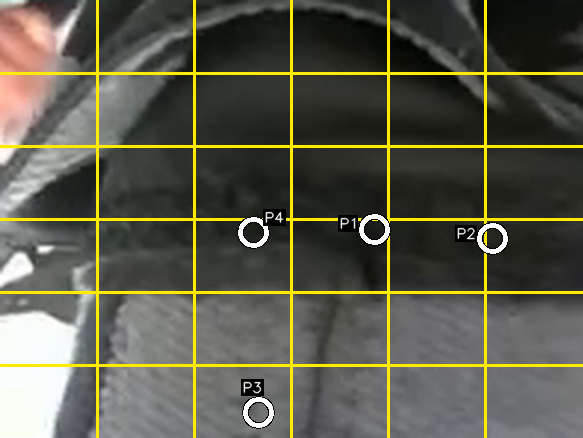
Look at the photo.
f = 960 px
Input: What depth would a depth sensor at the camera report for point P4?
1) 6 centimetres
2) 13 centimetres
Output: 1)
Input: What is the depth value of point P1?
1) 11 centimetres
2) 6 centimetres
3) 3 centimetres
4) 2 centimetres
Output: 2)
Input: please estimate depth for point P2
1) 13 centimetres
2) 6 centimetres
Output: 2)
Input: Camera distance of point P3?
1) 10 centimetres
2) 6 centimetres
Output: 2)
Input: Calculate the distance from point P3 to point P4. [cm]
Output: 1 centimetre
